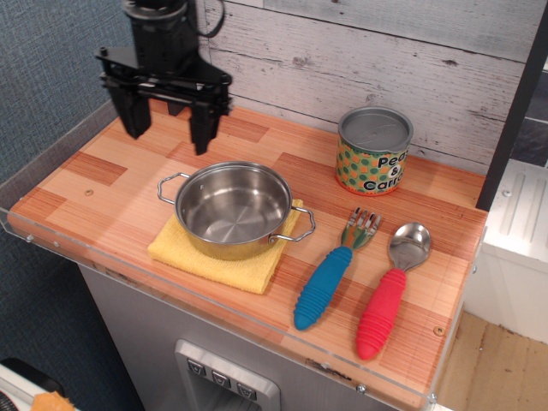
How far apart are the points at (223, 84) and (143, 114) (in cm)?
9.0
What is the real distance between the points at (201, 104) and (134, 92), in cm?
5.9
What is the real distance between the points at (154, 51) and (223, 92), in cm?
5.4
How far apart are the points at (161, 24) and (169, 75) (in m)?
0.040
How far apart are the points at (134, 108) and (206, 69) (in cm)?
7.0
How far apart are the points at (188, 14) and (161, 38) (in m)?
0.032
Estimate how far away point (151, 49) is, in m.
0.348
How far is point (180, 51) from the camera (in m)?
0.357
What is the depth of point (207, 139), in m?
0.389
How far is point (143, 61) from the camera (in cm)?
35.7
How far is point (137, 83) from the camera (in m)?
0.383
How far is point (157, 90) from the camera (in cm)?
37.9
